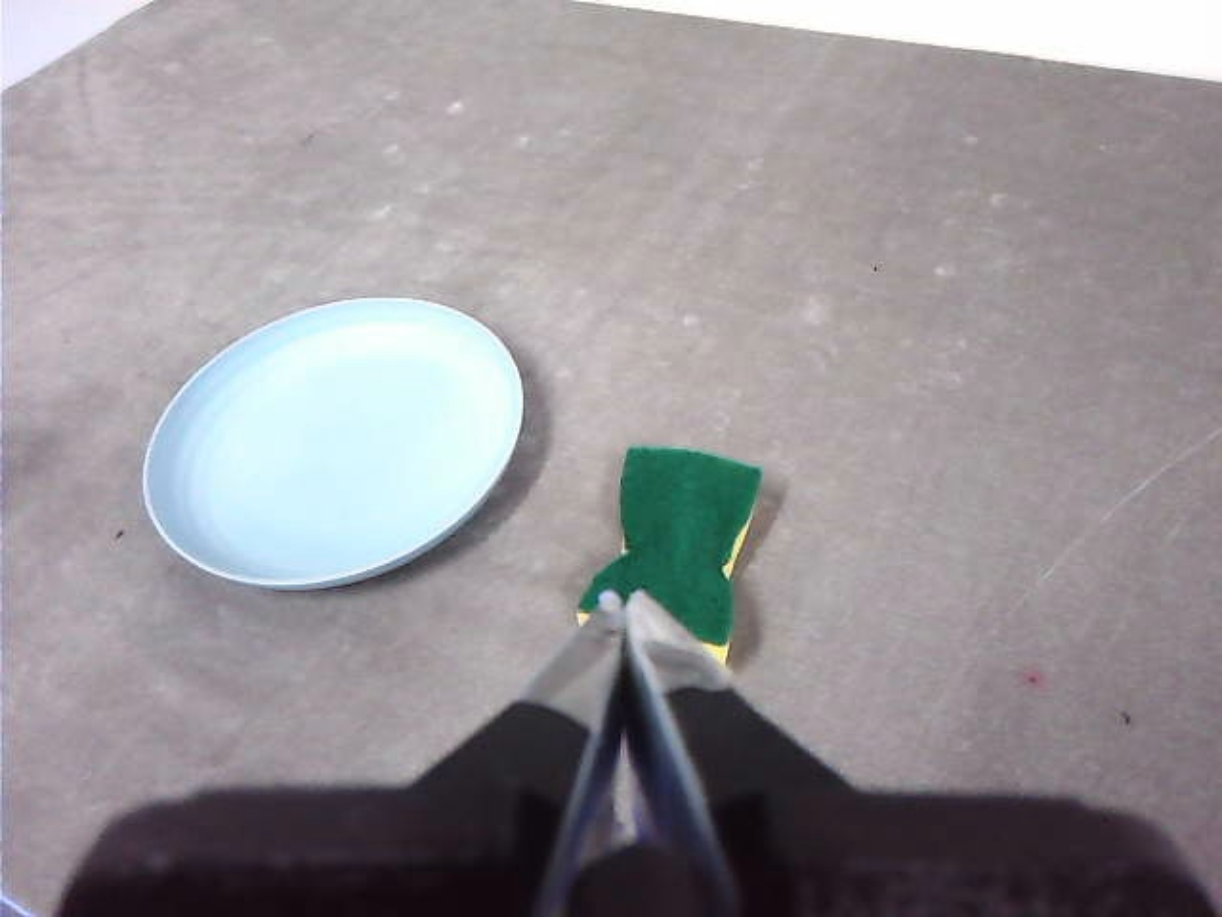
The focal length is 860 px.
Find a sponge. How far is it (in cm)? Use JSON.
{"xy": [684, 501], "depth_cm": 40.1}
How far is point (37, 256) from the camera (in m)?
0.63
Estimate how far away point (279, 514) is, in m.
0.45
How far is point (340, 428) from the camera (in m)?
0.49
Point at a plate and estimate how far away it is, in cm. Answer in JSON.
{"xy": [346, 434], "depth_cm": 48.6}
